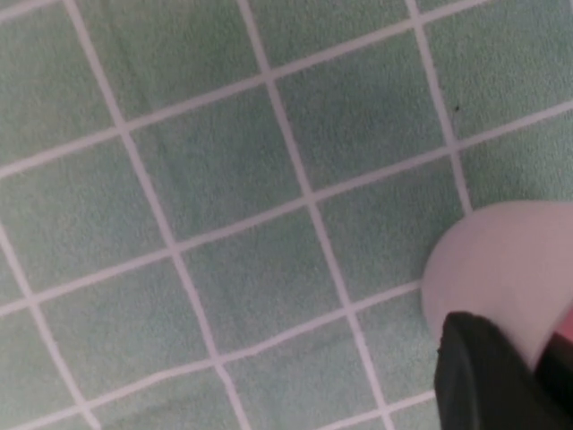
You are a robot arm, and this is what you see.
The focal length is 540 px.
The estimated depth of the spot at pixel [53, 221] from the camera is 7.0 in.
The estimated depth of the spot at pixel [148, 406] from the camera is 7.3 in.
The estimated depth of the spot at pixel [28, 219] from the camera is 7.0 in.
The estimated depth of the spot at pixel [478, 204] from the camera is 6.9 in.
